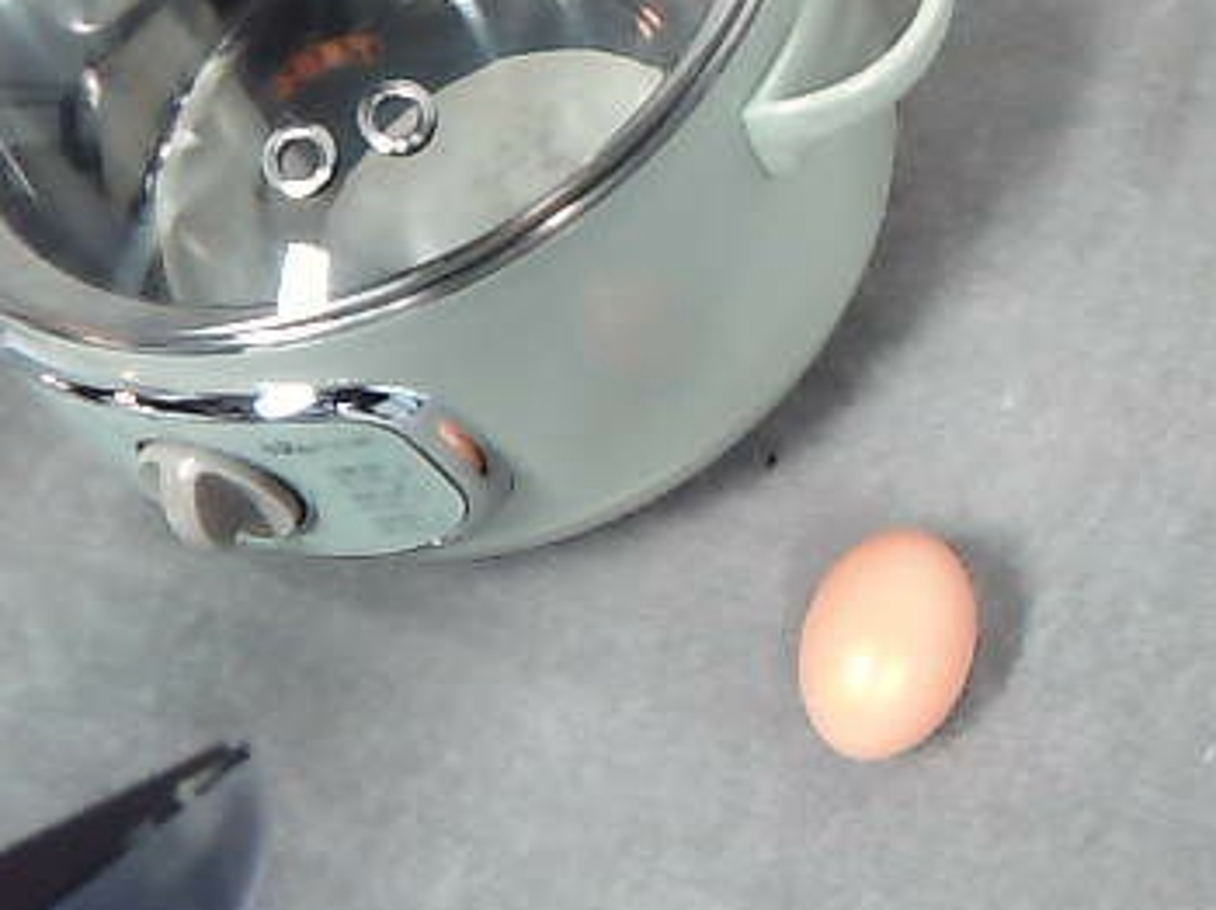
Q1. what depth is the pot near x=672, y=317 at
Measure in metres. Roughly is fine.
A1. Depth: 0.37 metres.

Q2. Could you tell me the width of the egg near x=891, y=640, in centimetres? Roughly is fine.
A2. Looks like 4 centimetres.

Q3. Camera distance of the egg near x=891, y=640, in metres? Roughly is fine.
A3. Depth: 0.38 metres.

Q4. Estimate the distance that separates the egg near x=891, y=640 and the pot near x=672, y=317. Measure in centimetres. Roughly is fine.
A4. Just about 9 centimetres.

